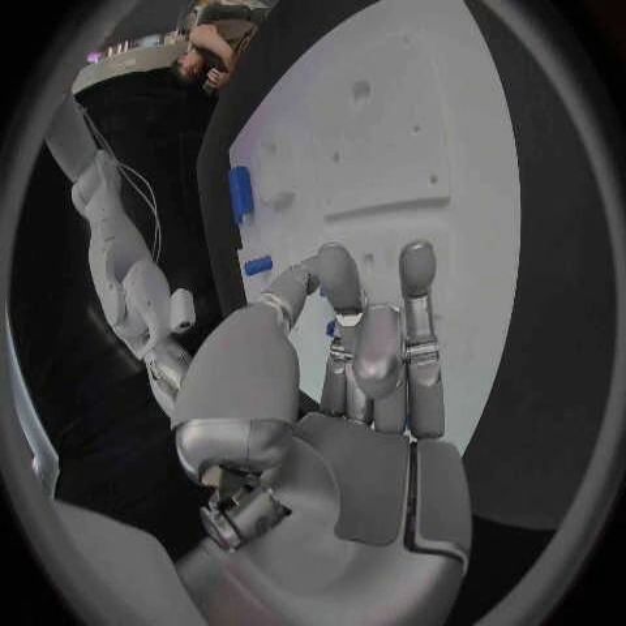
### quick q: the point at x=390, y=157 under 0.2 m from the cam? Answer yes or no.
Yes.

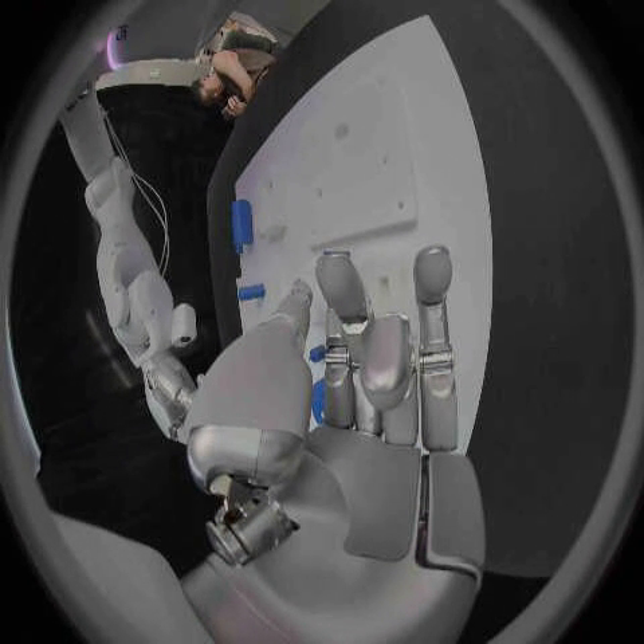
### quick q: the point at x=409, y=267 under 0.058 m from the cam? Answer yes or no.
No.

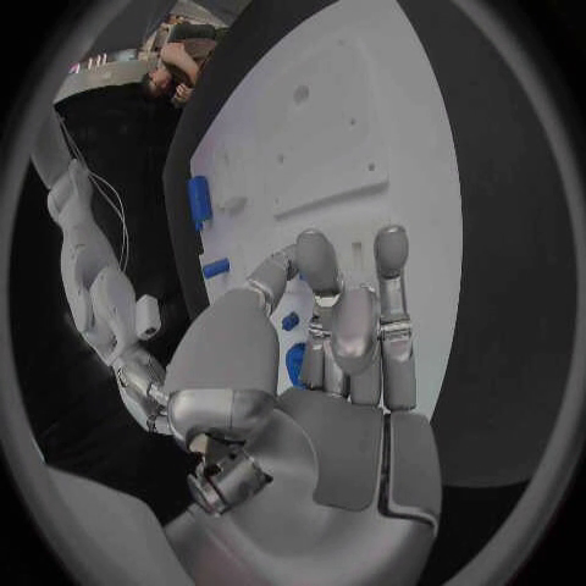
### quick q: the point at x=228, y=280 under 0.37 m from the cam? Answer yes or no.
Yes.

